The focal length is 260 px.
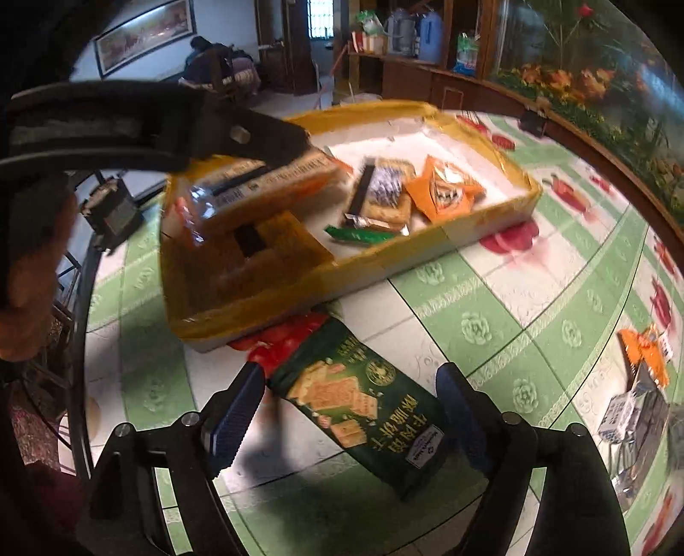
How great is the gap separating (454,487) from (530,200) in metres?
0.204

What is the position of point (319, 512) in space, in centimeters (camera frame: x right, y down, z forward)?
(-1.4, 10.1, 9.1)

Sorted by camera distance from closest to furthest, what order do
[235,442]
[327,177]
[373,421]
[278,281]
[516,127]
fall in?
[235,442] → [373,421] → [278,281] → [327,177] → [516,127]

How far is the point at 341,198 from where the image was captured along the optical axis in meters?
0.204

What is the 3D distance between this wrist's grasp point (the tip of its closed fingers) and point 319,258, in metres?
0.065

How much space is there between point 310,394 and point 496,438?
85mm

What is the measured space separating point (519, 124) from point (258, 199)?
55.4cm

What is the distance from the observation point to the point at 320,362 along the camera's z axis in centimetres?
12.7

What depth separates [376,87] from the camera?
154.3 centimetres

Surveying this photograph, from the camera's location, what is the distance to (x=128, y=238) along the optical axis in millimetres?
195

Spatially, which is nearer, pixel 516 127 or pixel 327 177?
pixel 327 177

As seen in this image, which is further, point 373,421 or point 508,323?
point 508,323

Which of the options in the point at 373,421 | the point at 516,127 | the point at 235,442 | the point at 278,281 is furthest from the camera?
the point at 516,127

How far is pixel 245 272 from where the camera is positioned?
14.0cm

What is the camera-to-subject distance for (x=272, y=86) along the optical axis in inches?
118.01

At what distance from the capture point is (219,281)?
13.7cm

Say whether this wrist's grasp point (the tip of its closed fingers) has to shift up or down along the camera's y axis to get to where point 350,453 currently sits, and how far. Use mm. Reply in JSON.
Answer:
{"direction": "down", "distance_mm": 36}

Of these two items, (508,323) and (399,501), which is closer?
(399,501)

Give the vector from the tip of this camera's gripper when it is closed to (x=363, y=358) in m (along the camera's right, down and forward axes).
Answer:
(0.006, -0.005, 0.000)

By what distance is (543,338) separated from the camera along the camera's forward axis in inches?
5.38

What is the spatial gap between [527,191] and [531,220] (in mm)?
31

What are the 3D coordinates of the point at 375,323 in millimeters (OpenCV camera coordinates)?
(15, 16, 146)

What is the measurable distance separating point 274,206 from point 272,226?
0.56 inches

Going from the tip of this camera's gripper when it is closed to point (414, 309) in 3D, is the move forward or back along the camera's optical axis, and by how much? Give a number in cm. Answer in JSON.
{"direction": "forward", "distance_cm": 2.1}

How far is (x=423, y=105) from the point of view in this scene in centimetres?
24.4

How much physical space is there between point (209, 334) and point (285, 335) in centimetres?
4.2

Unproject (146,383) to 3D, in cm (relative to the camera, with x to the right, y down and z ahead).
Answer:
(-12.6, 5.5, 12.2)
